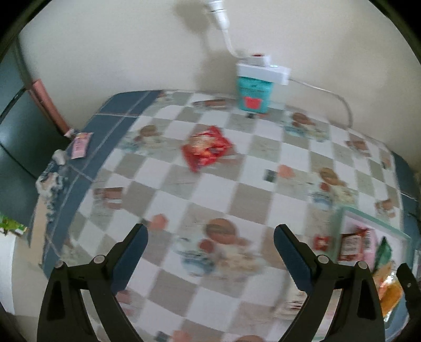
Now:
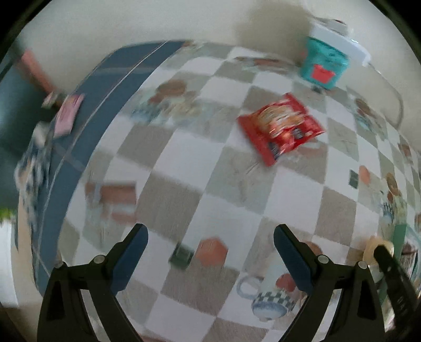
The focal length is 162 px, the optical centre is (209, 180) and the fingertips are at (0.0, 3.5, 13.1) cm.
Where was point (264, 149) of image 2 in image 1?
[192, 163]
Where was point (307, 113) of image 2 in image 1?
[222, 136]
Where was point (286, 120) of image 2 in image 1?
[202, 144]
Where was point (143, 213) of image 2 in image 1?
[125, 203]
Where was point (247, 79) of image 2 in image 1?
[195, 119]
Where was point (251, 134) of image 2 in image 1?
[187, 155]
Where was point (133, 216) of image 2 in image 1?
[119, 205]
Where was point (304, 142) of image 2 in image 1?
[221, 155]
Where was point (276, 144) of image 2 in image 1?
[200, 159]
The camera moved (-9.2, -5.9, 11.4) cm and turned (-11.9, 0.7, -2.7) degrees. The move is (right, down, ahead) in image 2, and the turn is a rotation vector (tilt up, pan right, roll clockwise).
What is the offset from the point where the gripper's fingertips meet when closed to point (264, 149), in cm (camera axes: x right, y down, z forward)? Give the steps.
Same point in image 1: (192, 163)
Lens distortion: small
Without the rotation = (192, 163) rotated by (11.9, -0.7, 2.7) degrees = (191, 127)
Disparity in x = 191 − 264 = -73 px
Pixels from centre = 191 − 209 = -18 px
Depth = (focal length × move right − pixels from centre × move ahead) / disparity = (162 × (-9.2) − (-18) × 11.4) / (-73) = (-1490.4 − (-205.2)) / (-73) = -1285.2 / (-73) = 17.6 cm
Right of the camera ≈ 6.2 cm
Down from the camera ≈ -3.5 cm
From the fingertips = (right, down, depth) − fingertips = (6.2, -3.5, 17.6) − (0.0, 3.5, 13.1) = (6.2, -7.0, 4.5) cm
If I closed now, would that point be between the fingertips? no
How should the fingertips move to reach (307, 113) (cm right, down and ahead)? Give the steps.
Same point in image 1: (222, 136)
Lens distortion: too large to triangulate
Depth ≈ 15.3 cm
Right of the camera ≈ 11.6 cm
Down from the camera ≈ -7.9 cm
From the fingertips = (right, down, depth) − fingertips = (11.6, -7.9, 15.3) − (0.0, 3.5, 13.1) = (11.6, -11.4, 2.2) cm
If I closed now, would that point be between the fingertips? no
